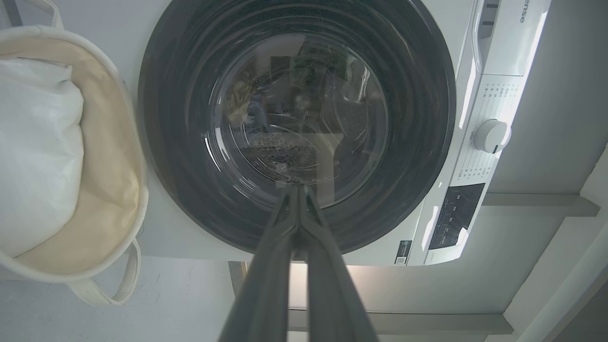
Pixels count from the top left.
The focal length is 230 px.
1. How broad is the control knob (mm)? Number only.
53
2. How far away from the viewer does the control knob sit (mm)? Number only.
409
